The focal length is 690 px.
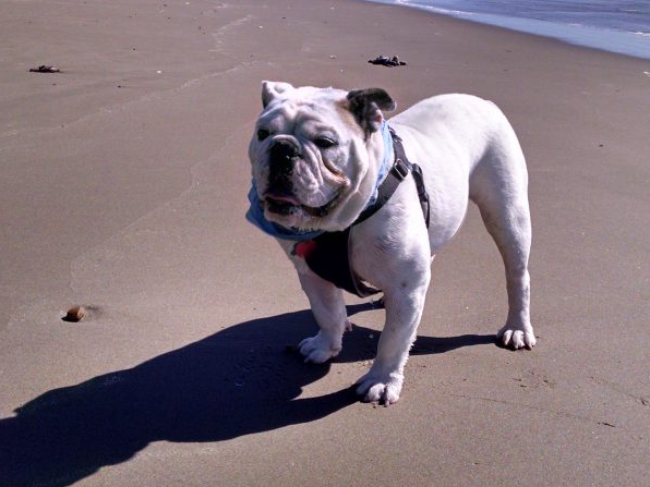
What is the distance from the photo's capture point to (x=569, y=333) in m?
3.51

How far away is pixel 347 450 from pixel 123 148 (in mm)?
3875

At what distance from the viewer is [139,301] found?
354 centimetres

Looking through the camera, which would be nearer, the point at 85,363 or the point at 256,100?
the point at 85,363

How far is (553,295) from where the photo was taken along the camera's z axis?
3888 millimetres

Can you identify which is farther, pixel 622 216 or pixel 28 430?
pixel 622 216

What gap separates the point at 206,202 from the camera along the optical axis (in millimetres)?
4811

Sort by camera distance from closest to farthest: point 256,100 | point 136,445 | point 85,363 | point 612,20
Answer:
point 136,445
point 85,363
point 256,100
point 612,20

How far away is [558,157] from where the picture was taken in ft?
19.9

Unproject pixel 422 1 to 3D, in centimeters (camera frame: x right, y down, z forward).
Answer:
(338, -838, 2346)

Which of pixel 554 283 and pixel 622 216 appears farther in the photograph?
pixel 622 216

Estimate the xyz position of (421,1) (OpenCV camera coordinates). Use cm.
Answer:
(334, -838, 2347)

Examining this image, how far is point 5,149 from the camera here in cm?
547

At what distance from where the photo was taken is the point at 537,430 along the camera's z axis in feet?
8.94

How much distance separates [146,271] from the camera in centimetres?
383

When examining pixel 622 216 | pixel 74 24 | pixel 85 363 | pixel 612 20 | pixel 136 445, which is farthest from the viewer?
pixel 612 20

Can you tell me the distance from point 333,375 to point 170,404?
2.44 ft

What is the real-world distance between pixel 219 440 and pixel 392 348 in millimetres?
786

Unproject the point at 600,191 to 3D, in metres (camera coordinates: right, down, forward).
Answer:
(2.15, -0.41, 5.32)

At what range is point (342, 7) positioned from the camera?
1884 cm

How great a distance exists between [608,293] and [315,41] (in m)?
8.68

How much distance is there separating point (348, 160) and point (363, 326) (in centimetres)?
144

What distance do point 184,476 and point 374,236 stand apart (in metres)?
1.09
